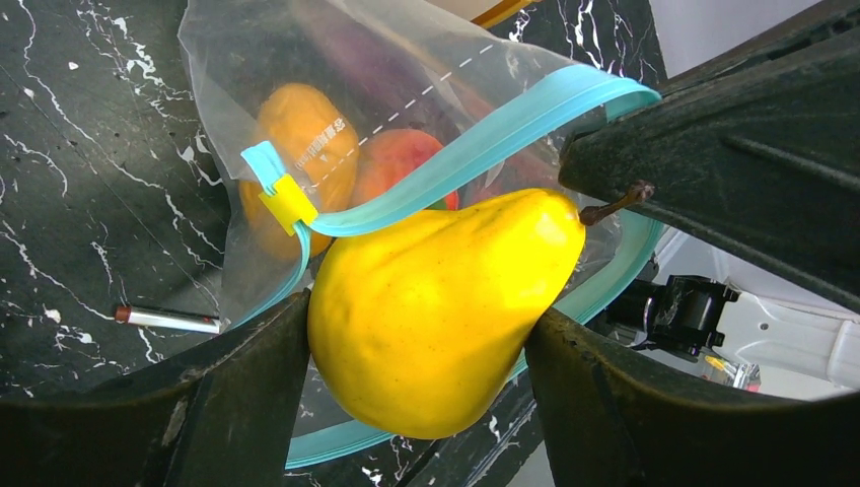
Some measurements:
The left-right offset of the yellow plastic pear near (436, 304) with respect to the end effector is 0.006 m to the right.
